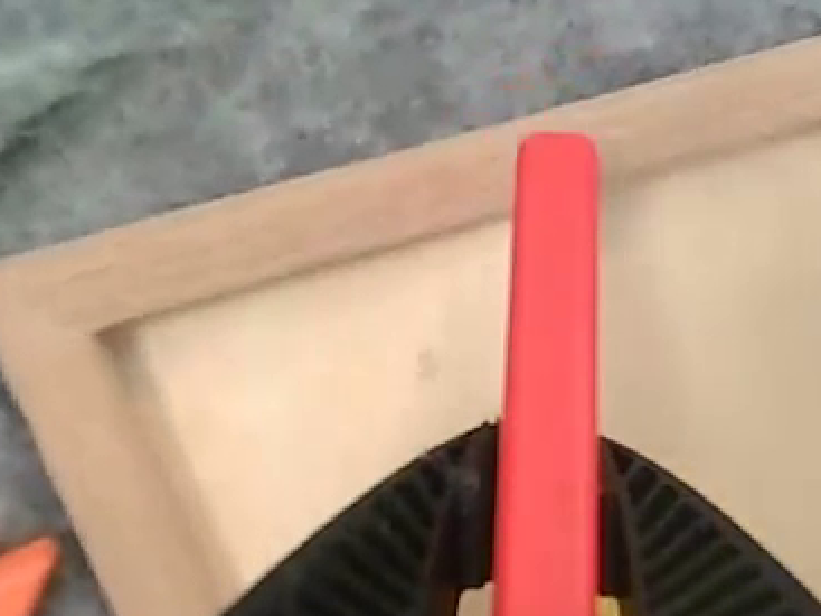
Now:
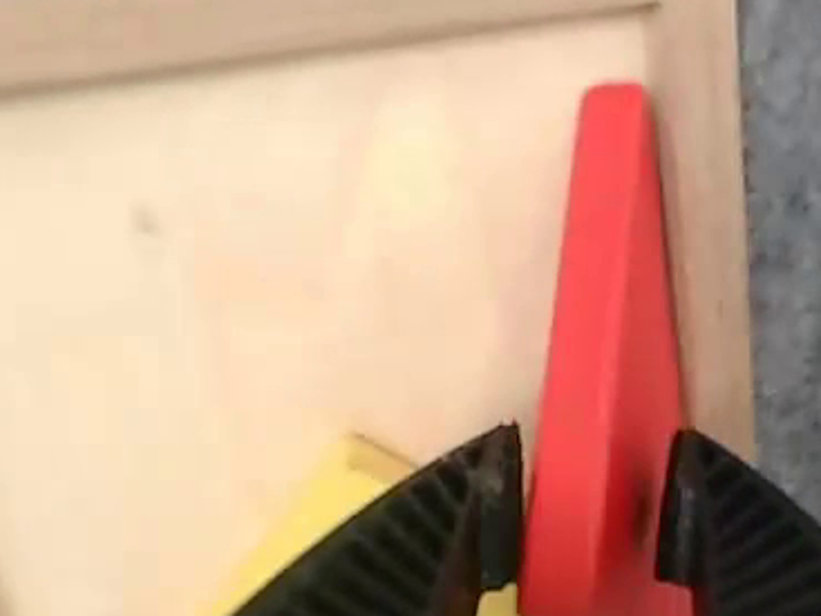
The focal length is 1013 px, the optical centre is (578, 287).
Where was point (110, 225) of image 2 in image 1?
[398, 377]
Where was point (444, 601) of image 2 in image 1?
on the gripper
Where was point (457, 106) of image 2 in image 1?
[682, 225]
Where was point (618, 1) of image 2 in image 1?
[815, 112]
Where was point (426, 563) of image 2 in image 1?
on the gripper
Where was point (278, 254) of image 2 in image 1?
hidden
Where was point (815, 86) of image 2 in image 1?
out of view
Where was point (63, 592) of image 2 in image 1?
out of view
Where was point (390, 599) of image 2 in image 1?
on the gripper
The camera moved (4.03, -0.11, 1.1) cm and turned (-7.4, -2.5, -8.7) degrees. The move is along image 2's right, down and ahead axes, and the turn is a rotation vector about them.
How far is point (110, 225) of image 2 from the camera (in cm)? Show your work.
In image 1: (398, 377)
Lens distortion: small
Corrected for the turn = (398, 377) rotated by (7.4, 2.5, 8.7) degrees = (442, 222)
Disparity in x = 442 - 110 = 332 px
Pixels from centre = 442 - 578 = -136 px
Depth = (focal length * move right - pixels from centre * move ahead) / disparity = (1013 * 4.03 - (-136) * 1.1) / 332 = (4082.39 - (-149.6)) / 332 = 4231.99 / 332 = 12.7 cm
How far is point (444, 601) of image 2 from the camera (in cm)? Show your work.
In image 1: it moves with the camera, so can't triangulate
Depth by eye: about 9.8 cm
